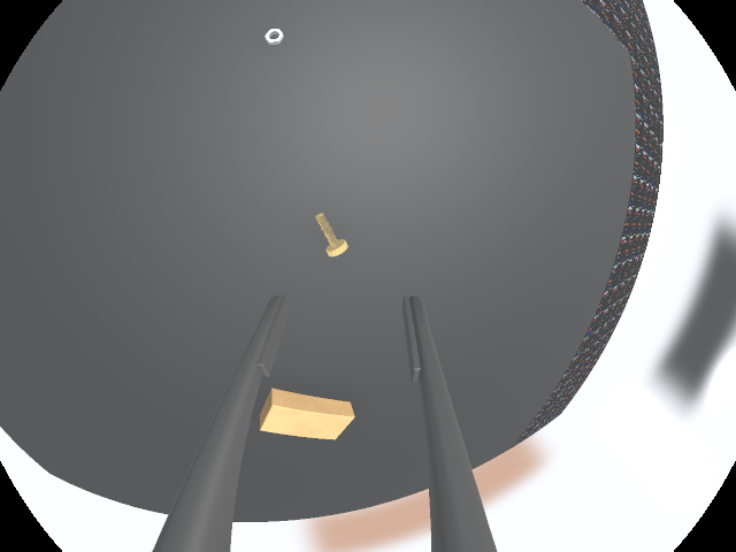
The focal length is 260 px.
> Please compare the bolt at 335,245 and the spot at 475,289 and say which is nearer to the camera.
the bolt at 335,245
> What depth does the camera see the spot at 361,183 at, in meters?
0.159 m
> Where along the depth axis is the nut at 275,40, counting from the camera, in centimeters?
9.8 cm
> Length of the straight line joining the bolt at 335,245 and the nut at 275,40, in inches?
5.5 in
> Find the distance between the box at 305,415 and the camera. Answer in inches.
8.3 in
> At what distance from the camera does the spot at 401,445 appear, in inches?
13.5 in
